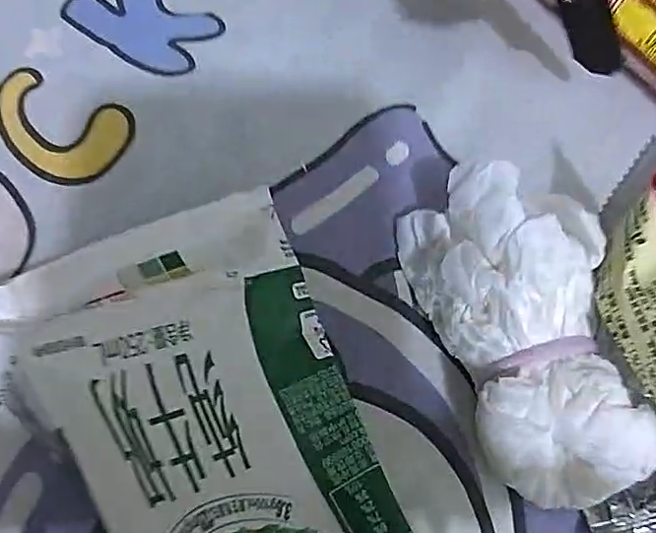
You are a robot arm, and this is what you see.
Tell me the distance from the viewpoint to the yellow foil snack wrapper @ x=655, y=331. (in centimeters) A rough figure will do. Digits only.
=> 12
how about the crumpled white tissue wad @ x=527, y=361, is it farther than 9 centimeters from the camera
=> Yes
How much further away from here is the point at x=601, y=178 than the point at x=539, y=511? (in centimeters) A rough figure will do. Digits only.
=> 5
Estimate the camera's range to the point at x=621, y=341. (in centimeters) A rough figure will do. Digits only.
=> 13
